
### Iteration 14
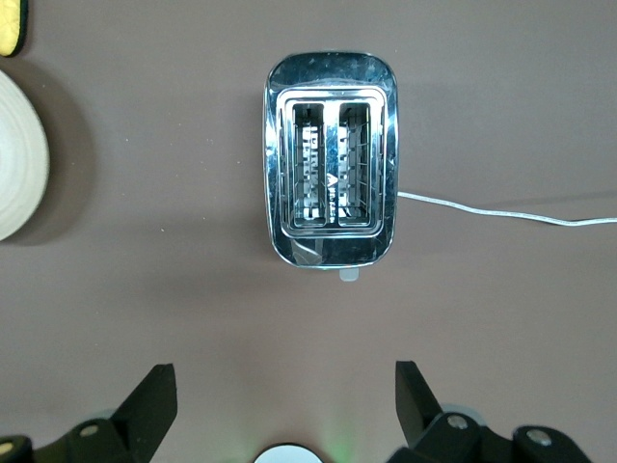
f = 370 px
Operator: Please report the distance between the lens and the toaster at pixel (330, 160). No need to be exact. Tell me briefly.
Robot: Close to 0.42 m.
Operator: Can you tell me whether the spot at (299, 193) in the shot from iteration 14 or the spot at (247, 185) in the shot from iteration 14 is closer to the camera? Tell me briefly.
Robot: The closer one is the spot at (299, 193) in the shot from iteration 14.
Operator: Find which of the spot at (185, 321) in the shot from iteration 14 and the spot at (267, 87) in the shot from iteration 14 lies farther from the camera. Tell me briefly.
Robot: I think the spot at (185, 321) in the shot from iteration 14.

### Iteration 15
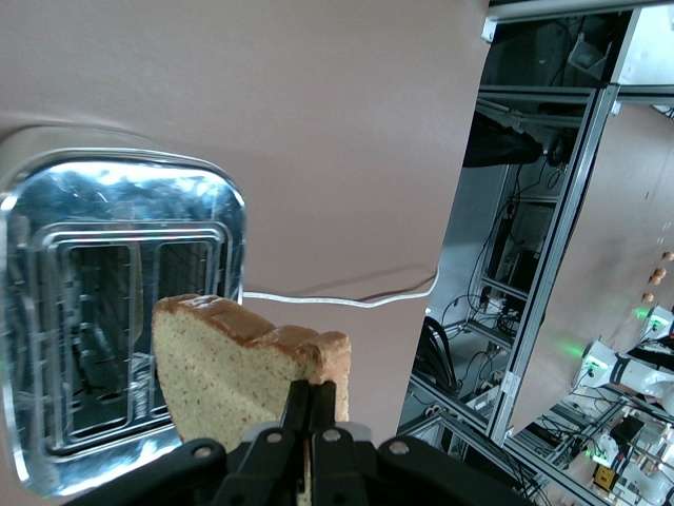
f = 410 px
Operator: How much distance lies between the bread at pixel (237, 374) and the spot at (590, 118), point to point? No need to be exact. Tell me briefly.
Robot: Around 1.31 m.
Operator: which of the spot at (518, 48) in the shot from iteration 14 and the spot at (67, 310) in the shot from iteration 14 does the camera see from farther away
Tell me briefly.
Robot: The spot at (67, 310) in the shot from iteration 14.
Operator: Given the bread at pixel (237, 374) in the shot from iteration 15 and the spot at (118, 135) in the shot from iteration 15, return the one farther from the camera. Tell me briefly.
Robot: That would be the spot at (118, 135) in the shot from iteration 15.
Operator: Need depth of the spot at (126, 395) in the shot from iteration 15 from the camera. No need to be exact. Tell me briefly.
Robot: 0.29 m, roughly.
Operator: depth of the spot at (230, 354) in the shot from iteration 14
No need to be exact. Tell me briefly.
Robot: It's roughly 0.67 m from the lens.
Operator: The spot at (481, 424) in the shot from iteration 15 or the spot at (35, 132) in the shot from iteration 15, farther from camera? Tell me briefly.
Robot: The spot at (481, 424) in the shot from iteration 15 lies farther out.
